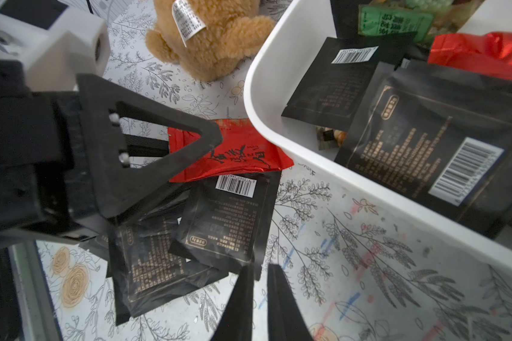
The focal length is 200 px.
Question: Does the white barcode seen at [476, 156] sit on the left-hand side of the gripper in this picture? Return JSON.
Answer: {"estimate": false}

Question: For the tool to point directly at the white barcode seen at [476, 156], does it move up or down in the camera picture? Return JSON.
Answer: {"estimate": "up"}

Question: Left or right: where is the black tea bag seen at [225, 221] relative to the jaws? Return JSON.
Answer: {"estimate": "left"}

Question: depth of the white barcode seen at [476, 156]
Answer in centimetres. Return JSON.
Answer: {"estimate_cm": 11.1}

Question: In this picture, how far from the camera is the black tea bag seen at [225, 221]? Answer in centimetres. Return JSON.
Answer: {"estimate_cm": 17.5}

